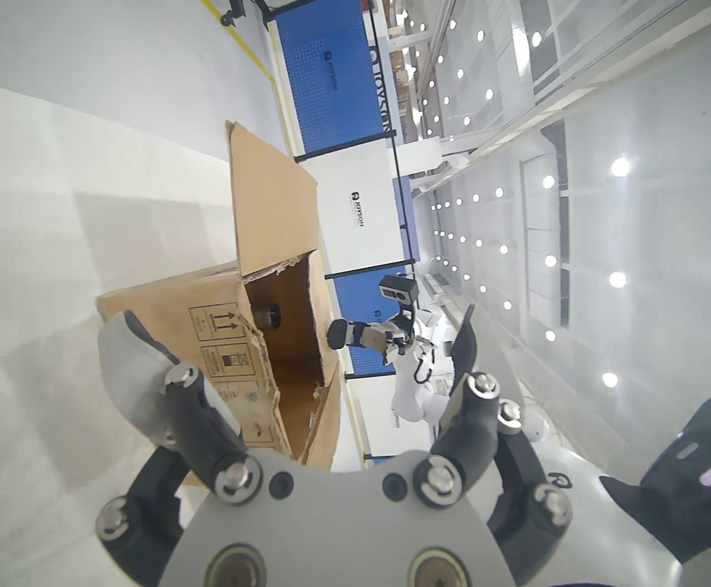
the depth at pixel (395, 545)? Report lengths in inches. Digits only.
1.9
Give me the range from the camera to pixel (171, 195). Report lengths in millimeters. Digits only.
368
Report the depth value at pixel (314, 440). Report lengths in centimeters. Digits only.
33.8
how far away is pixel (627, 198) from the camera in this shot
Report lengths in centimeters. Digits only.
342.1
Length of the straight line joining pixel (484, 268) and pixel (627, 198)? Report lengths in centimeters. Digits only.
354.7
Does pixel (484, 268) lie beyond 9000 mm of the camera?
no
